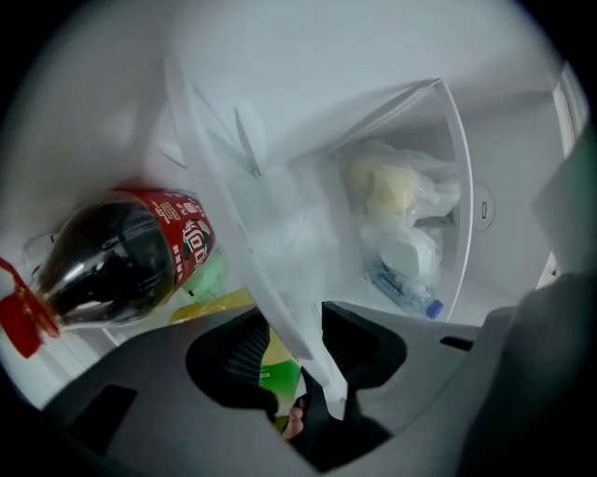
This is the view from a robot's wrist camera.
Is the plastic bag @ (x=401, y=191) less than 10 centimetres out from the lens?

no

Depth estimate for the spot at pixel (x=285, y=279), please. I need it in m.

The camera is 0.375 metres from the spot at pixel (x=285, y=279).

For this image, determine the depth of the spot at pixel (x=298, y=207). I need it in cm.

Approximately 33.6 centimetres.

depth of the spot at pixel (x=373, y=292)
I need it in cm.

Roughly 36.7 centimetres.

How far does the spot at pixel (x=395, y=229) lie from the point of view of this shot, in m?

The camera is 0.231 metres from the spot at pixel (x=395, y=229).

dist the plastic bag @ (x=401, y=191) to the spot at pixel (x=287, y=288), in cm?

Approximately 35.1 centimetres.

